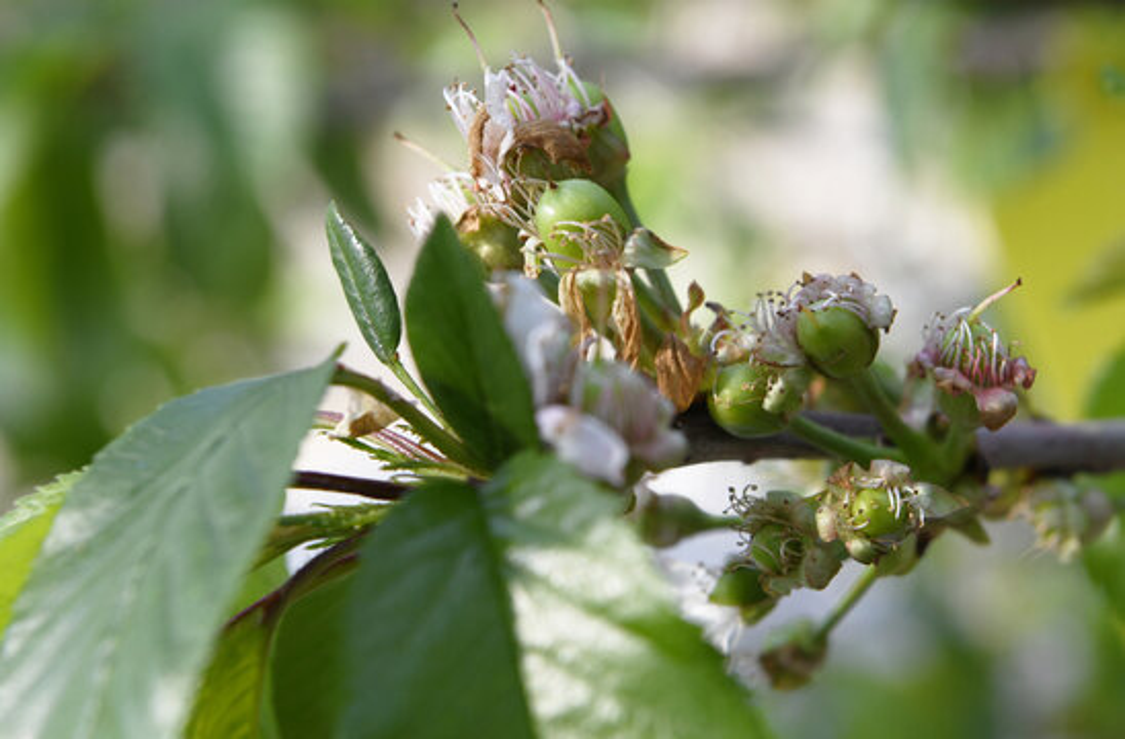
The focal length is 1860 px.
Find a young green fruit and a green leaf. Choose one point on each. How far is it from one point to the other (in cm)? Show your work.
Young green fruit: pixel (604, 138), depth ≈ 18.9 cm
Green leaf: pixel (467, 352), depth ≈ 15.6 cm
Gap in the image plane ≈ 2.5 cm
Depth gap = 18.9 − 15.6 = 3.3 cm
Distance = √(gap in the image plane² + depth gap²) = √(2.5² + 3.3²) = 4.1 cm
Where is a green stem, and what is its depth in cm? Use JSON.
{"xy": [409, 415], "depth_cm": 16.5}
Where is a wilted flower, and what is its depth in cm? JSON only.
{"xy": [586, 393], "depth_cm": 15.0}
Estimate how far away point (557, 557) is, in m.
0.142
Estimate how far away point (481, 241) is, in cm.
18.0
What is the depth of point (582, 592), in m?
0.140
